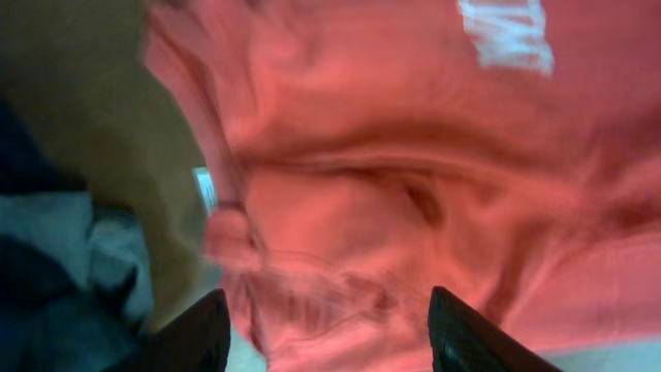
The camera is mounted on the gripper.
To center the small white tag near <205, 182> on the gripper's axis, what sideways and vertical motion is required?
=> 8.7 cm to the left, 2.7 cm down
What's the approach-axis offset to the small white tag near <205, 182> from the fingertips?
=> 13.7 cm
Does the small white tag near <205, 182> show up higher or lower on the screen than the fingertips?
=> higher
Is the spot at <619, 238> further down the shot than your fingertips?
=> no
